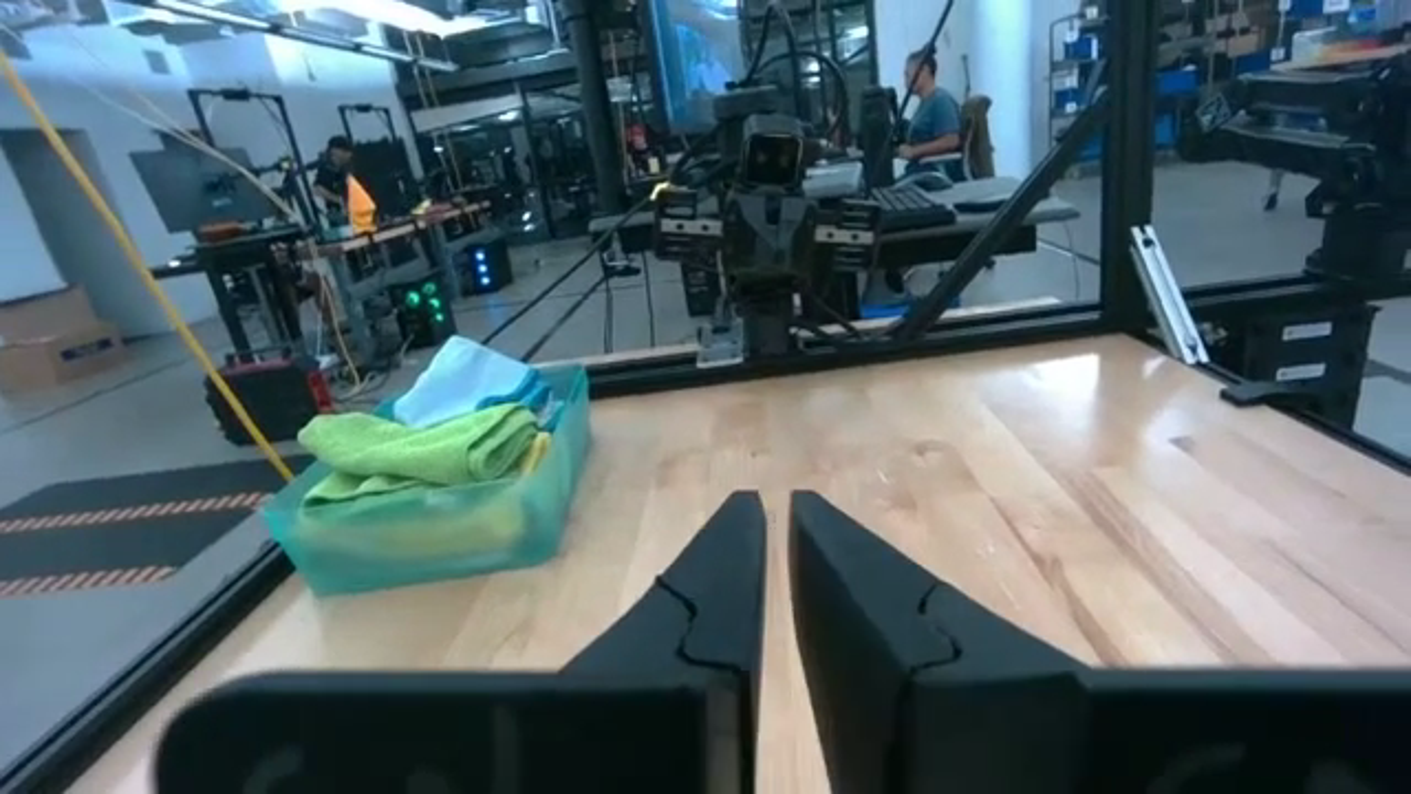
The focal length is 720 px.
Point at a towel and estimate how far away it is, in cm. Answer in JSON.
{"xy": [384, 455], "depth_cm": 46.4}
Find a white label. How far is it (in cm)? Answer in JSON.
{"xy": [1315, 329], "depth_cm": 65.9}
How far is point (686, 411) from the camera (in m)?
0.704
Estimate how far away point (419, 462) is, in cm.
45.8
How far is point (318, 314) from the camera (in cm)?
368.2
